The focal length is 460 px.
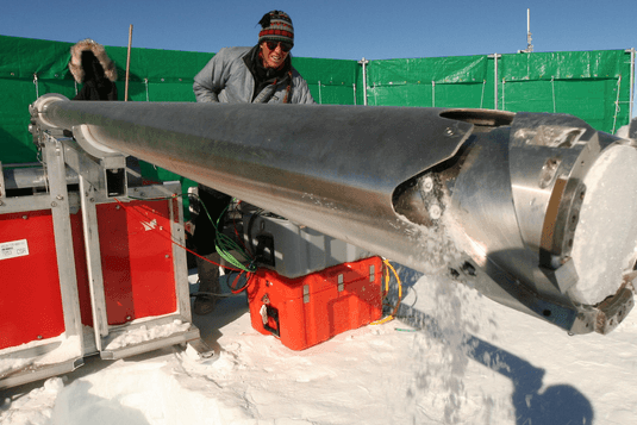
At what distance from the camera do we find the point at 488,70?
7.71m

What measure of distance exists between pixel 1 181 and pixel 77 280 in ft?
2.47

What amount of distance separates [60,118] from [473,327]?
10.3ft

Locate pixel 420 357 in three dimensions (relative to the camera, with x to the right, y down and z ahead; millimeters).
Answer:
(698, 986, 3148)

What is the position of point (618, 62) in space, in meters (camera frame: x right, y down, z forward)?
(4.90, -2.46, 7.35)

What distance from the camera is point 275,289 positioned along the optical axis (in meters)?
3.23

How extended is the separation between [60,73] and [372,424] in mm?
5682

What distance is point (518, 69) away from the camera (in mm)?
7616

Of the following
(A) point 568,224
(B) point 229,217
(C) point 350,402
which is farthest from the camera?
(B) point 229,217

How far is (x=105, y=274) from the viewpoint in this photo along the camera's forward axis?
298 centimetres

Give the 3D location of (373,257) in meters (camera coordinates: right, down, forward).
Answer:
(0.42, 0.34, 3.52)

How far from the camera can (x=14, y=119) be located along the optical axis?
554 cm

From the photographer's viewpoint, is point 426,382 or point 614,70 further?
point 614,70

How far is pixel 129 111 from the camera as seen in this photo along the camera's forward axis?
1331mm

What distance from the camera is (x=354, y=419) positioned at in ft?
8.14

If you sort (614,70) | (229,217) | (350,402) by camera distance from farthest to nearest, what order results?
(614,70)
(229,217)
(350,402)

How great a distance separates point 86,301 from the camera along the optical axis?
9.89 feet

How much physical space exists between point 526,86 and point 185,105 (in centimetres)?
781

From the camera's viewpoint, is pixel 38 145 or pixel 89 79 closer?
pixel 38 145

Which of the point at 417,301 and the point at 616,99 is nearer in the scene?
the point at 417,301

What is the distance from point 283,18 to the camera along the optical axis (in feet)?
9.05

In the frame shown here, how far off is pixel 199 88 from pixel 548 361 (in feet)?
9.91

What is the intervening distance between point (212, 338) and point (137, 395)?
70cm
